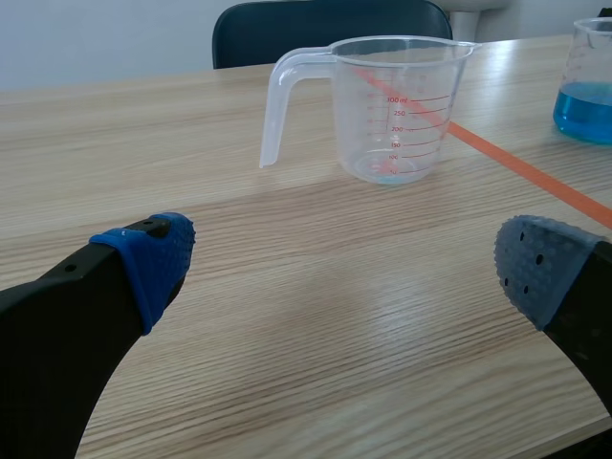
From the camera, how far is the surface at 473,151? Use inches. Return JSON. Answer: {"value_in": 13}
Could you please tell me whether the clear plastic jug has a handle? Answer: Yes, the clear plastic jug has a handle.
Say how far the table at 287,362 is from the surface at 504,128. Use inches. Return JSON. Answer: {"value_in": 13}
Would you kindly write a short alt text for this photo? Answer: A gripper with blue textured fingertips reaches over a wooden table holding a clear measuring jug and a container of blue liquid.
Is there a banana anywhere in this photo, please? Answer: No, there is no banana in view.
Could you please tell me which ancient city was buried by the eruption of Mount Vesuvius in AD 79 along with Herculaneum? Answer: Pompeii was buried by that eruption along with Herculaneum.
Estimate how far from the lens the table at 287,362 is. Use inches. Return JSON. Answer: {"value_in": 6}
